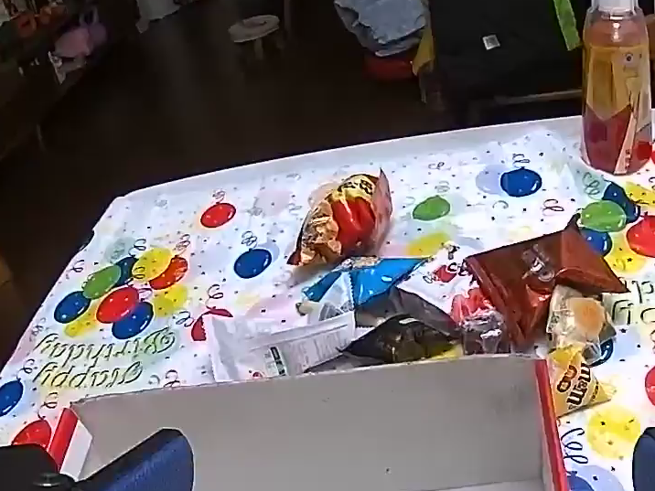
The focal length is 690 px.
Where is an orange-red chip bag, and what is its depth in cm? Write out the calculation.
Location: (344, 216)
Edge pixels: (305, 221), (390, 216)
Size in pixels = √((390 - 305)² + (221 - 216)²) = 85 px
Actual size ≈ 7.5 cm
Depth = focal length × actual size / size in pixels = 690 × 7.5 / 85 = 60.9 cm
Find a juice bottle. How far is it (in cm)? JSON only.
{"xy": [614, 84], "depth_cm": 61.1}
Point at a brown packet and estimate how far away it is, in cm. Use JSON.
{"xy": [539, 275], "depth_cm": 48.9}
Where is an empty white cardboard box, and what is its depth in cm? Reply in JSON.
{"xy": [311, 431], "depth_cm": 38.5}
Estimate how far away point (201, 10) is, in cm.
438.0
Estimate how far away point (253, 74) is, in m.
3.115
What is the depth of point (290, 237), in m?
0.668
